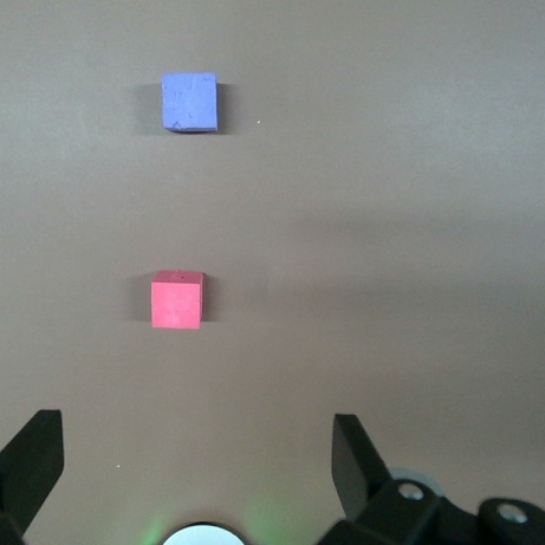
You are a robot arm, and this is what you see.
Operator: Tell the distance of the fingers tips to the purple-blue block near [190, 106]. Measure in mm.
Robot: around 428 mm
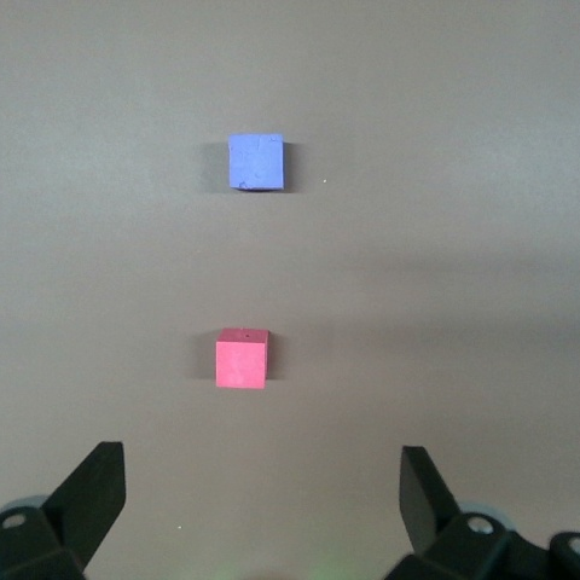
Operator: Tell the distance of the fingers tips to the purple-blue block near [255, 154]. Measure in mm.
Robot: around 426 mm
